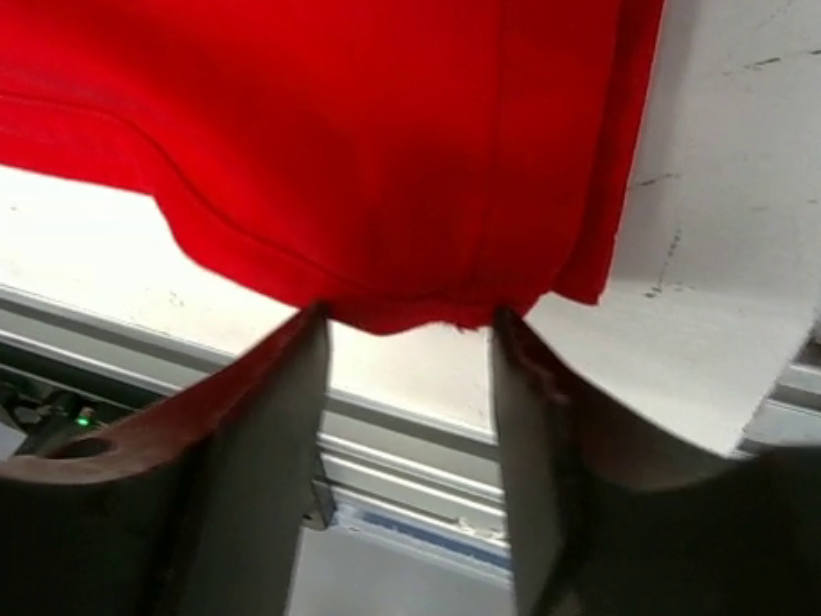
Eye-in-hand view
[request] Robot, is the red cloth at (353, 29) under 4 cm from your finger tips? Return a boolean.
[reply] False
